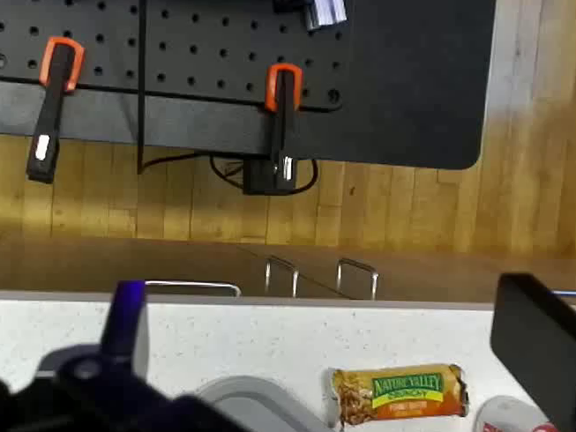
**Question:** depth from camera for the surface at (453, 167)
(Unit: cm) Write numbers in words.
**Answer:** Sixty-five centimetres

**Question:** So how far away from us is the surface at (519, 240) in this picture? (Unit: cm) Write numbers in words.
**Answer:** One hundred sixty-six centimetres

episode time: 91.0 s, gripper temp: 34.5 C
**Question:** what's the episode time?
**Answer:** The episode time is 91.0 s.

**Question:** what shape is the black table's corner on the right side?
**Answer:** rounded corner

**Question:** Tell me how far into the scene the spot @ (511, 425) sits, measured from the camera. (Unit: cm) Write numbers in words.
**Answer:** Sixty-one centimetres

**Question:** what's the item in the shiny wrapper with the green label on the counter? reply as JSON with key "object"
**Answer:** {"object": "Nature Valley granola bar"}

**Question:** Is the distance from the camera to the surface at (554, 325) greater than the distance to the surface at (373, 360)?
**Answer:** Nope

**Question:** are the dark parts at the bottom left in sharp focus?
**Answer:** No, the dark parts at the bottom left look blurry.

